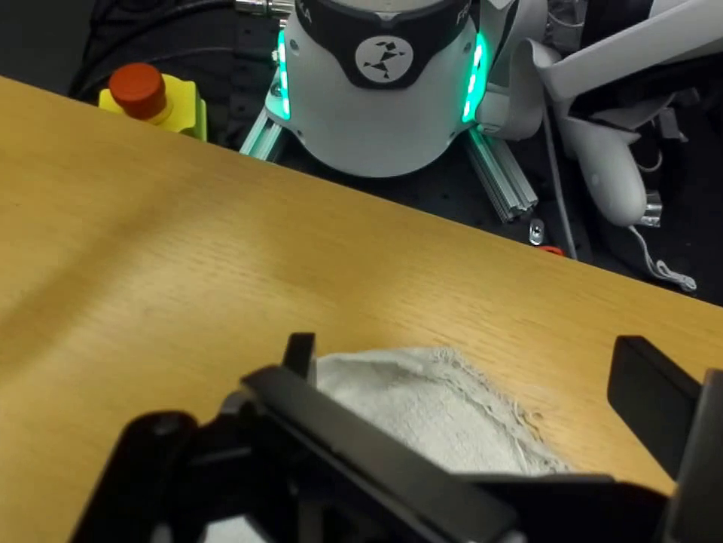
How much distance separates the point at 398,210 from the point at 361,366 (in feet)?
0.349

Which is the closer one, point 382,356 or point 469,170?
point 382,356

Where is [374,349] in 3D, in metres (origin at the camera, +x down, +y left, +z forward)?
(0.044, -0.007, 0.310)

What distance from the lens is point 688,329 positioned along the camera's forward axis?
0.320 metres

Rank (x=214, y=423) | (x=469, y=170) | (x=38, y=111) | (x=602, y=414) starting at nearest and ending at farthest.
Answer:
(x=214, y=423), (x=602, y=414), (x=38, y=111), (x=469, y=170)

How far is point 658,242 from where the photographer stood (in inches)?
18.22

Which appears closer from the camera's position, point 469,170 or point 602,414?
point 602,414

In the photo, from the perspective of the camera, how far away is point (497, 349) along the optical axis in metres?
0.313

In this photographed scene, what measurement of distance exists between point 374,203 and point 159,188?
13.9 cm

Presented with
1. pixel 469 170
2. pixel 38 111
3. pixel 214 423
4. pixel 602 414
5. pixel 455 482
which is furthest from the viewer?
pixel 469 170

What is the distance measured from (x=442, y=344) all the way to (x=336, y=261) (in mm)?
81

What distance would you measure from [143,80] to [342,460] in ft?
1.413

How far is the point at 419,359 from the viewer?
30.2cm

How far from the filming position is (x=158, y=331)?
0.316 m

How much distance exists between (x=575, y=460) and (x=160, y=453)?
0.250 meters

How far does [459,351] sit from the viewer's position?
309 mm

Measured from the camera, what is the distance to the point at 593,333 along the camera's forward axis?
317 mm

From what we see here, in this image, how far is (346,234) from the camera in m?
0.344

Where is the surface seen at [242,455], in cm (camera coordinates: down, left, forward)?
(3.6, 2.3, 10.9)

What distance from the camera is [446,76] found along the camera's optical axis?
1.237ft

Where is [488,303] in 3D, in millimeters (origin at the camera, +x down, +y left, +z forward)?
(19, -75, 325)

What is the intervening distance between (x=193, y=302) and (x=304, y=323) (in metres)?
0.067

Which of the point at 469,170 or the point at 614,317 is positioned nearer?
the point at 614,317
